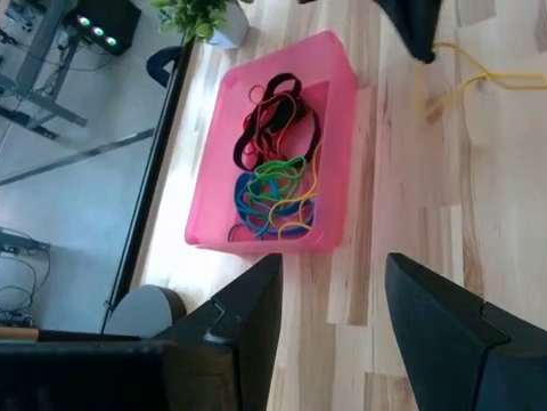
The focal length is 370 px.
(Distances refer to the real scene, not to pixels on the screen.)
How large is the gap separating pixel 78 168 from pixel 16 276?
38.82 inches

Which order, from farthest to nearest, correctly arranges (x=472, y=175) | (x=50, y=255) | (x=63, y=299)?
1. (x=50, y=255)
2. (x=63, y=299)
3. (x=472, y=175)

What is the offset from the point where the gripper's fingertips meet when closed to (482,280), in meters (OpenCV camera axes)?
(0.156, 0.043, 0.186)

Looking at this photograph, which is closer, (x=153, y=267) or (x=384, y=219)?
(x=384, y=219)

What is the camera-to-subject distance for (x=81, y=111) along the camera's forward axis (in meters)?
3.827

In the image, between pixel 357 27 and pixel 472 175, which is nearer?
pixel 472 175

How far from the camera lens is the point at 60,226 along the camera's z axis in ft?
10.332

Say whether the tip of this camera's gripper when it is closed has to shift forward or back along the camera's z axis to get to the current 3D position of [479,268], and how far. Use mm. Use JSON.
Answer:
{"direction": "forward", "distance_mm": 191}

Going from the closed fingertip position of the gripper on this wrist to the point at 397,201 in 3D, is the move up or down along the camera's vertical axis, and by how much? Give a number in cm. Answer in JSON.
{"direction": "up", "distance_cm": 2.4}

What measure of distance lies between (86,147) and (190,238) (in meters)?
3.392

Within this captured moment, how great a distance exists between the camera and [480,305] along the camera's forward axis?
2.71 inches

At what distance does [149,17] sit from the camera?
144.70 inches

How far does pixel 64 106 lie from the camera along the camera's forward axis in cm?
407.1

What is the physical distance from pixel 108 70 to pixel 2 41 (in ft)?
2.819

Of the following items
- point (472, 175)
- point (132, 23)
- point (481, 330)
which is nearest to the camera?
point (481, 330)

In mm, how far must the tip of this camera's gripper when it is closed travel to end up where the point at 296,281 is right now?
310

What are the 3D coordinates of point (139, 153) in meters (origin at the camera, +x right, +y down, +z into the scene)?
(-0.968, -0.378, 2.796)

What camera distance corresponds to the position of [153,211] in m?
0.645

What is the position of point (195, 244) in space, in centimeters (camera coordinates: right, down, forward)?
(-9.3, 4.8, 45.8)

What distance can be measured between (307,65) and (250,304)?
45.8 centimetres

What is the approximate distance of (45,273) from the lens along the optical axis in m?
3.001

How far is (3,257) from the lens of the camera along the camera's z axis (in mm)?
3192

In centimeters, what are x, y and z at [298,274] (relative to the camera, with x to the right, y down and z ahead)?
(2.8, 7.8, 41.4)

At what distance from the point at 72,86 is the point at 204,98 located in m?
4.231

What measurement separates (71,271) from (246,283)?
3.081 meters

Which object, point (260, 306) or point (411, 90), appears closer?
point (260, 306)

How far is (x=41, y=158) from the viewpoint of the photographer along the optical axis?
400.0 cm
